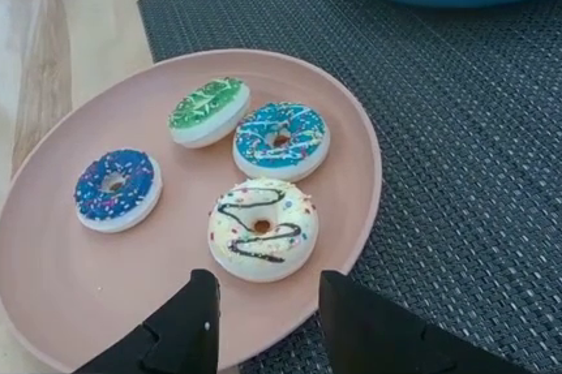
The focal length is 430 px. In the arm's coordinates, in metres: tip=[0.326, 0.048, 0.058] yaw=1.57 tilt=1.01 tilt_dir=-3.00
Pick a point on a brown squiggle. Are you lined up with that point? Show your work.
Brown squiggle: pixel (260, 228)
Where the gripper would land if it went straight down: (299, 369)
Offset right in the picture: about -0.010 m
Offset up in the picture: about 0.057 m
Picture right, in the arm's axes = (cos(yaw), sin(yaw)) = (cos(1.57), sin(1.57)) = (0.001, 1.000)
Picture up, in the arm's axes = (-sin(yaw), cos(yaw)) = (-1.000, 0.001)
Move = offset right * picture right + offset up * picture up = -0.010 * (0.001, 1.000) + 0.057 * (-1.000, 0.001) = (-0.057, -0.010) m
Goal = tip + move = (0.326, 0.048) + (-0.057, -0.010) = (0.269, 0.038) m
Distance to move = sqrt((-0.057)^2 + (-0.010)^2) = 0.058 m
Lined up (within 0.02 m)? 0.058 >= 0.02, so no
